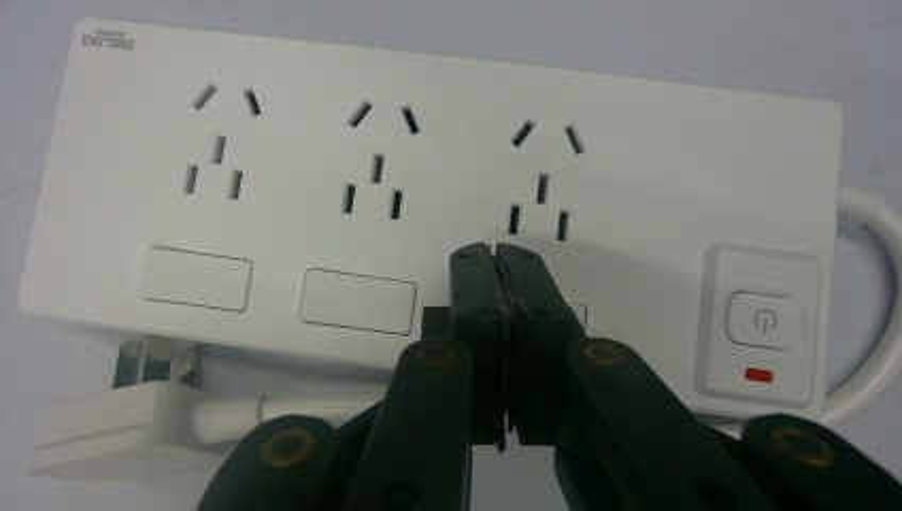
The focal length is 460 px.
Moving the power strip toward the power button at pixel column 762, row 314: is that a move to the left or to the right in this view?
right

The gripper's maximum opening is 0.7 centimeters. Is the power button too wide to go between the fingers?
Yes.

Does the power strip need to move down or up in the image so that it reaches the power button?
down

